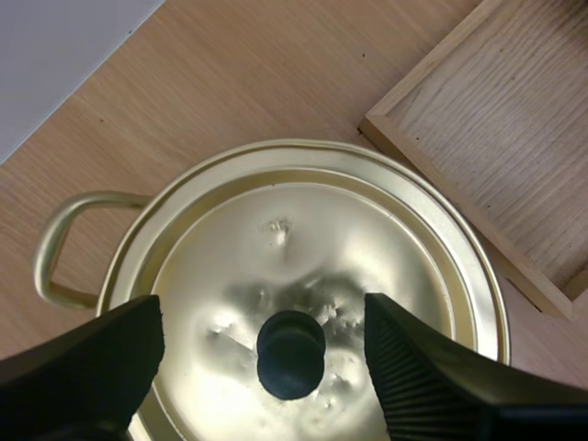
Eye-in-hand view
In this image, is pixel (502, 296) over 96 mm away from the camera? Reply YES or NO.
YES.
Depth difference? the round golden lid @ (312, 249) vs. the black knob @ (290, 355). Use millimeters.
The extra depth of the round golden lid @ (312, 249) over the black knob @ (290, 355) is 31 mm.
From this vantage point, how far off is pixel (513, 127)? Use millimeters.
Measured from the camera, pixel (513, 127) is 213 mm away.
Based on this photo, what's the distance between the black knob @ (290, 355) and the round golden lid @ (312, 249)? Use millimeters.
Taking depth into account, the black knob @ (290, 355) and the round golden lid @ (312, 249) are 46 mm apart.
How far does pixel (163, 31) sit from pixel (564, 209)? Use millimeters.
The estimated distance from pixel (163, 31) to pixel (564, 209) is 274 mm.
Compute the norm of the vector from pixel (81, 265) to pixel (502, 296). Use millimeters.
The 3D distance between pixel (81, 265) and pixel (502, 296) comes to 240 mm.
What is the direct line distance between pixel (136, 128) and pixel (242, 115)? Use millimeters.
The real-world distance between pixel (136, 128) and pixel (242, 115) is approximately 70 mm.
